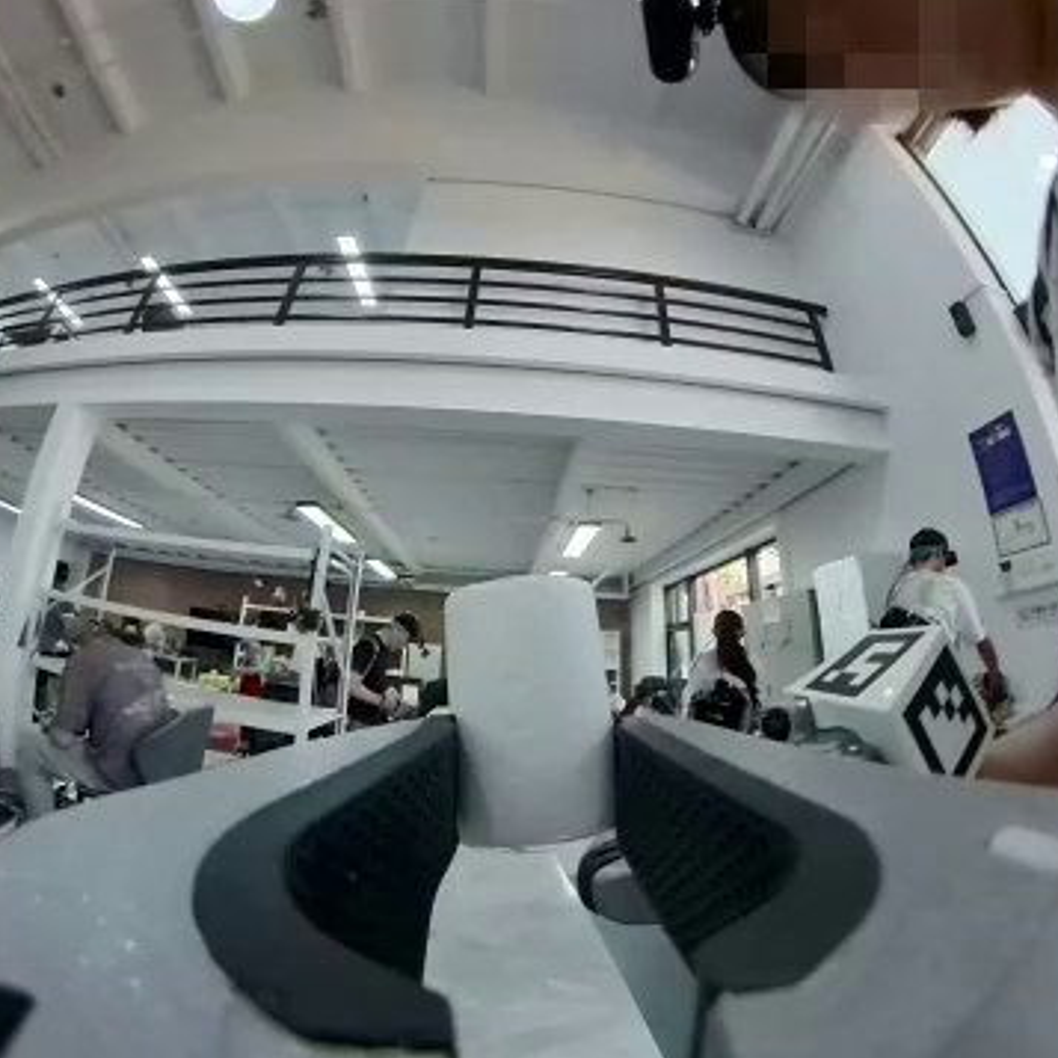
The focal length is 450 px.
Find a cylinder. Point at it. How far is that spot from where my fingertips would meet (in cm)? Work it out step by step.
Where the fingertips would meet: at (568, 707), depth: about 11.0 cm
Cylinder: at (529, 691), depth: about 10.7 cm
Forward = object depth - fingertip depth = 10.7 - 11.0 = -0.3 cm
Right of the fingertips: about -1.0 cm
Down from the fingertips: about -0.6 cm
Straight-line distance = sqrt(forward^2 + right^2 + down^2) = sqrt((-0.3)^2 + (-1.0)^2 + (-0.6)^2) = 1.2 cm
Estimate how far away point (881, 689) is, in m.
0.159
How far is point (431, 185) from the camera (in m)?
3.314
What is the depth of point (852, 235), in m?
2.690
